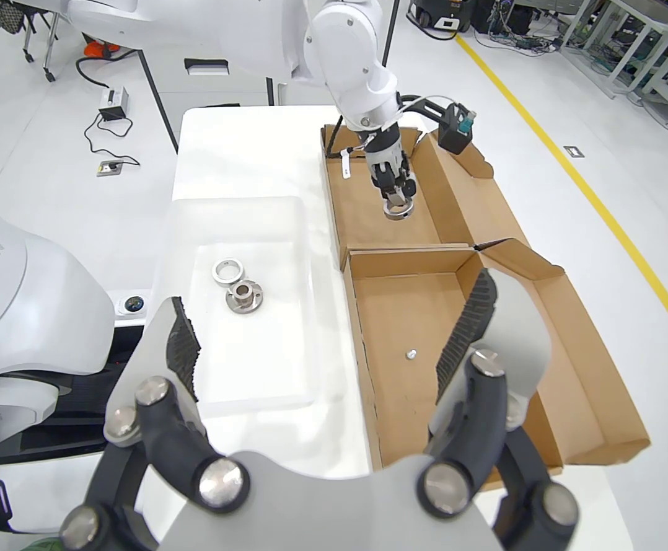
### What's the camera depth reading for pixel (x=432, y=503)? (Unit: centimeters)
5.2

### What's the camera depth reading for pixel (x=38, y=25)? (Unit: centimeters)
249.0

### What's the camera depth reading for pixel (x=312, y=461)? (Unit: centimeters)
36.3

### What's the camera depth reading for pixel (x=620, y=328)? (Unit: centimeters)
132.6

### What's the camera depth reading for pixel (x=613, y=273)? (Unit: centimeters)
149.4

